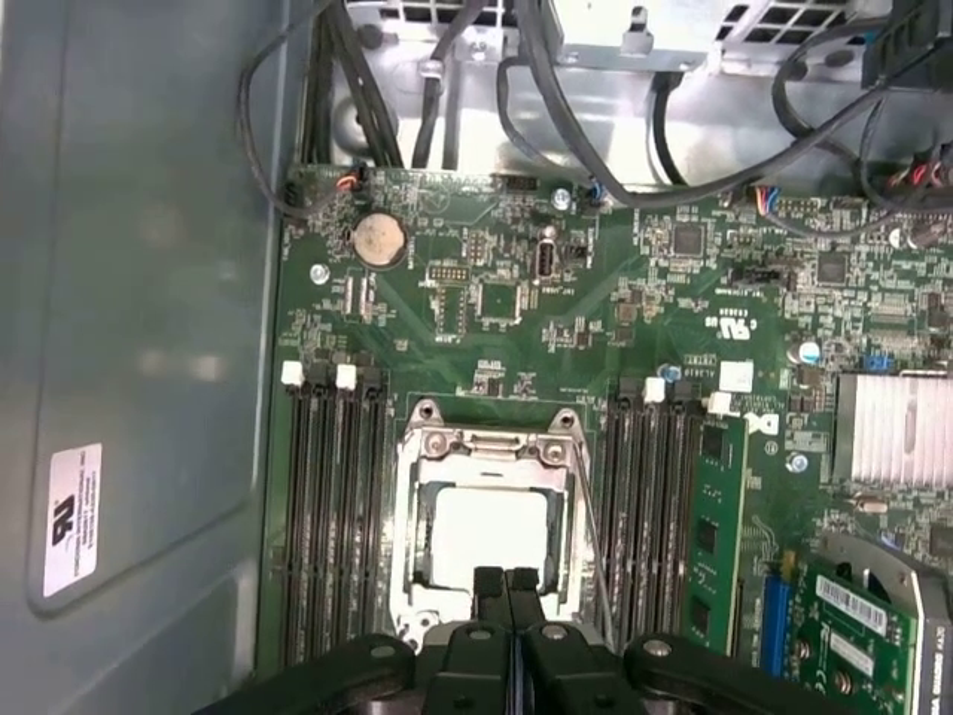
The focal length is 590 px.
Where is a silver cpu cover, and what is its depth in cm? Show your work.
Pixel: (487, 495)
Endpoints: (393, 522), (585, 533)
Span in pixels = sqrt((585 - 393)^2 + (533 - 522)^2) = 192 px
Real span ≈ 7.6 cm
Depth = focal length * real span / span in pixels = 590 * 7.6 / 192 = 23.4 cm
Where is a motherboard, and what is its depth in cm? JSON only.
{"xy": [636, 405], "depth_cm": 22.5}
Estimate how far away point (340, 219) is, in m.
0.237
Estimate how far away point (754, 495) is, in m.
0.234
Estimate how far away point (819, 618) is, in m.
0.203
